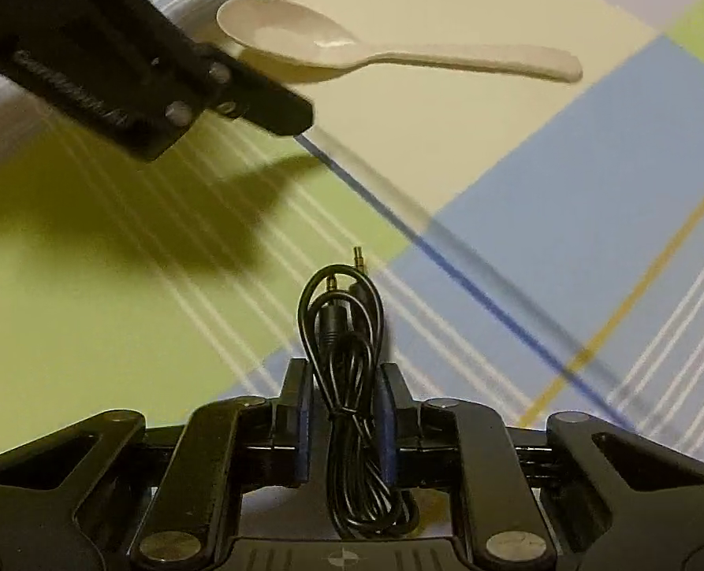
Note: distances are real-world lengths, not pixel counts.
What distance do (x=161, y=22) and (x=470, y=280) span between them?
0.120 m

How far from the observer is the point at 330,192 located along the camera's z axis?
0.201m

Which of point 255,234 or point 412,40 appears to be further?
point 412,40

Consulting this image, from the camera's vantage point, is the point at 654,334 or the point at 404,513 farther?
the point at 654,334

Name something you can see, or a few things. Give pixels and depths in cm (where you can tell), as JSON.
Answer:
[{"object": "desk", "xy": [620, 132], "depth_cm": 21.0}, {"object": "black audio cable", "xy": [348, 368]}]

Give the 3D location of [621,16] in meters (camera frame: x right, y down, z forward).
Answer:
(0.131, -0.127, 0.242)

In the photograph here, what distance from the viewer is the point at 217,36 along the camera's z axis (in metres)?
0.240

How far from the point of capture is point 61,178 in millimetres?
208

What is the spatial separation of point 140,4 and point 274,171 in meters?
0.083

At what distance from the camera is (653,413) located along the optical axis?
163mm

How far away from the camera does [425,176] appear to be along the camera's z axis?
203mm

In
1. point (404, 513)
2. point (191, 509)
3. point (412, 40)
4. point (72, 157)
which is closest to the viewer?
point (191, 509)

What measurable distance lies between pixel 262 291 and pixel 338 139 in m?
0.065

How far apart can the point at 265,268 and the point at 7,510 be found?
0.135 m

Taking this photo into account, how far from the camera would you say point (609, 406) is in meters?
0.165

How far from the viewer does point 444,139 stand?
210mm

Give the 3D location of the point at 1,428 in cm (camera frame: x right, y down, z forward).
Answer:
(-11.3, 4.9, 16.3)

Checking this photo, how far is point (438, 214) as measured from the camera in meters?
0.197
